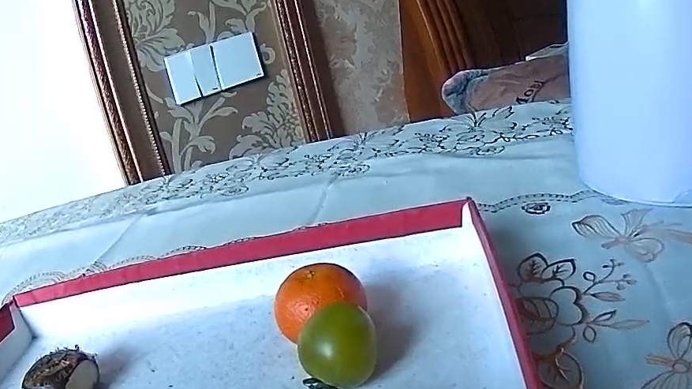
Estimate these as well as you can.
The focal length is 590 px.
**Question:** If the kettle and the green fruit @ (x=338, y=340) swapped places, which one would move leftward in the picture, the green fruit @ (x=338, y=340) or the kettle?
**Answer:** the kettle

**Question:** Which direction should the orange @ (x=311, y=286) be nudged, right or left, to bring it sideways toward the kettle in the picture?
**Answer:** right

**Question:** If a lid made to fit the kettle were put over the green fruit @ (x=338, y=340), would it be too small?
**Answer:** no

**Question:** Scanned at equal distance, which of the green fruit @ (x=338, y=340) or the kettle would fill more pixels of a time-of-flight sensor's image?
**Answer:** the kettle

